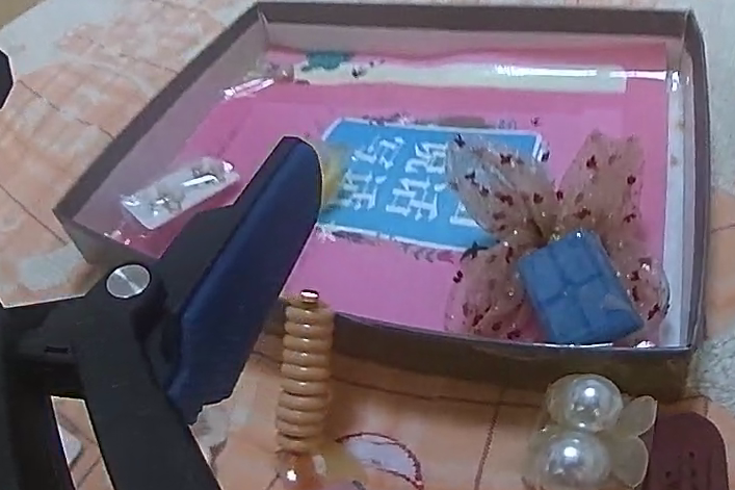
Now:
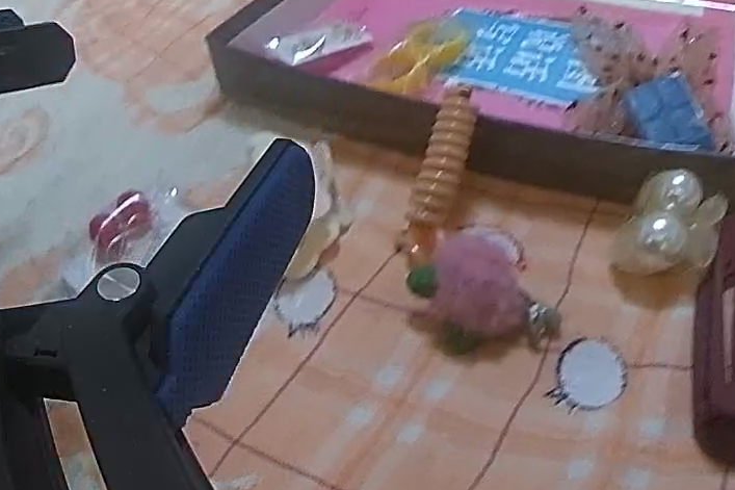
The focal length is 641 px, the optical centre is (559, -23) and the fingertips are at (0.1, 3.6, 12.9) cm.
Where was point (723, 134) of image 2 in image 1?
[651, 291]
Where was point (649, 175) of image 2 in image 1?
[555, 380]
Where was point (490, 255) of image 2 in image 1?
out of view
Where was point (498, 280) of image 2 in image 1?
out of view
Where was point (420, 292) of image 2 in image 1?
out of view
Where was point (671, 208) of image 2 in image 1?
[584, 427]
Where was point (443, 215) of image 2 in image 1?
[316, 439]
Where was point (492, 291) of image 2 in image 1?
out of view
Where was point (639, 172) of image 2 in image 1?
[544, 372]
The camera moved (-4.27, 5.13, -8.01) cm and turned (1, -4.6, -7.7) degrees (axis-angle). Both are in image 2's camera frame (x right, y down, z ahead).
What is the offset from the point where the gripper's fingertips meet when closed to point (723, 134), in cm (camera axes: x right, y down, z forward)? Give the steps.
Same point in image 1: (651, 291)
Lens distortion: too large to triangulate
Depth by eye ≈ 29.1 cm
Right of the camera ≈ 7.8 cm
Down from the camera ≈ 7.5 cm
Offset = (right, down, depth) − fingertips = (7.8, 7.5, 29.1) − (0.1, 3.6, 12.9) = (7.7, 3.9, 16.2) cm
Between the fingers? no
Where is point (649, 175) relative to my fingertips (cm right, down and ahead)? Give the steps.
Same point in image 1: (555, 380)
Lens distortion: too large to triangulate
Depth by eye ≈ 26.5 cm
Right of the camera ≈ 3.9 cm
Down from the camera ≈ 8.5 cm
Offset = (right, down, depth) − fingertips = (3.9, 8.5, 26.5) − (0.1, 3.6, 12.9) = (3.8, 4.9, 13.6) cm
Between the fingers? no
